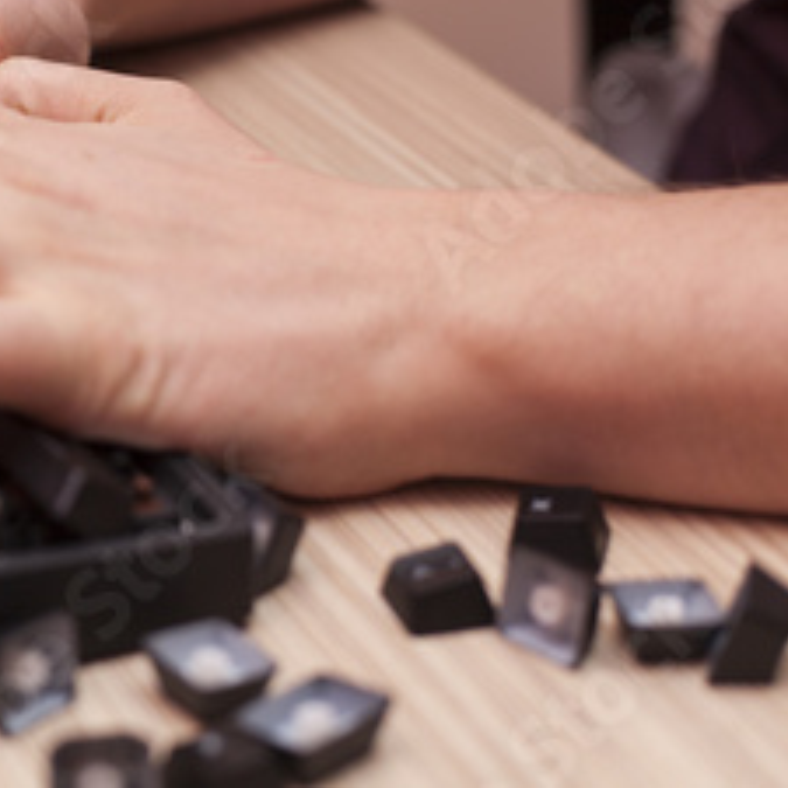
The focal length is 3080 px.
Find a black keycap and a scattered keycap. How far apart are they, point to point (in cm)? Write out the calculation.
Black keycap: pixel (54, 474), depth ≈ 59.1 cm
Scattered keycap: pixel (316, 723), depth ≈ 56.3 cm
Offset in the image plane ≈ 6.4 cm
Depth offset = 59.1 − 56.3 = 2.8 cm
Straight-line distance = √(offset in the image plane² + depth offset²) = √(6.4² + 2.8²) = 7.0 cm
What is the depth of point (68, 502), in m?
0.584
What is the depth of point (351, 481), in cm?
64.1
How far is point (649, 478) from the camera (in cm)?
63.9
